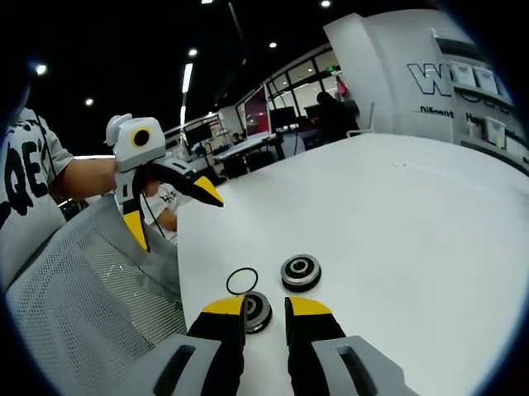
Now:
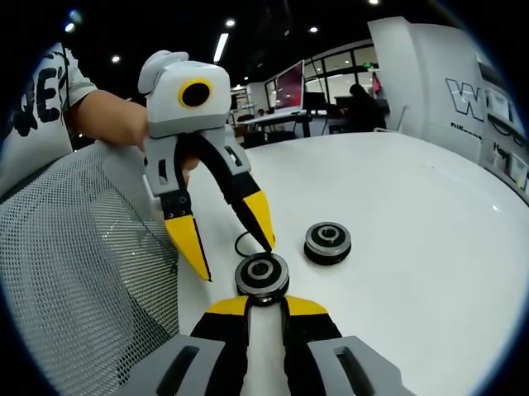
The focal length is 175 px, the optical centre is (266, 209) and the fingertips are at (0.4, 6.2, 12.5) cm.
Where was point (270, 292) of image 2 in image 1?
[256, 322]
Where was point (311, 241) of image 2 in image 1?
[285, 275]
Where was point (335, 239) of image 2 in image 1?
[305, 270]
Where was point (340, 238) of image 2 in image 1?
[310, 268]
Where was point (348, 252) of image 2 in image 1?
[320, 276]
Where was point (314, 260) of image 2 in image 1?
[291, 289]
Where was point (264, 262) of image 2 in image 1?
[249, 300]
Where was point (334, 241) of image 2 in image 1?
[305, 271]
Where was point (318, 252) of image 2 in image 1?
[293, 284]
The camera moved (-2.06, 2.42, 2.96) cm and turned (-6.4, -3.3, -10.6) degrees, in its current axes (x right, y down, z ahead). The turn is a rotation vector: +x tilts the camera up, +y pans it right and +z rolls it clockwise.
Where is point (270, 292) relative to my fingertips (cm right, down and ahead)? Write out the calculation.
In image 1: (256, 322)
Lens distortion: too large to triangulate
Depth by eye ≈ 11.1 cm
Right of the camera ≈ 0.3 cm
Down from the camera ≈ 5.7 cm
Offset = (right, down, depth) - fingertips = (0.3, 5.7, 11.1) - (0.4, 6.2, 12.5) = (-0.1, -0.5, -1.4) cm
Between the fingers? yes
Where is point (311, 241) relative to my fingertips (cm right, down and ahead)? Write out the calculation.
In image 1: (285, 275)
Lens distortion: small
Without the rotation = (285, 275) rotated by (6.4, 3.3, 10.6) degrees = (284, 257)
Disparity in x = 284 - 311 = -27 px
Pixels from centre = 284 - 266 = 18 px
Depth = (focal length · move right - pixels from centre · move ahead) / disparity = (175 · (-2.06) - 18 · 2.96) / (-27) = (-360.5 - 53.28) / (-27) = -413.78 / (-27) = 15.3 cm
Right of the camera ≈ 4.1 cm
Down from the camera ≈ 2.9 cm
Offset = (right, down, depth) - fingertips = (4.1, 2.9, 15.3) - (0.4, 6.2, 12.5) = (3.7, -3.3, 2.8) cm
Between the fingers? no
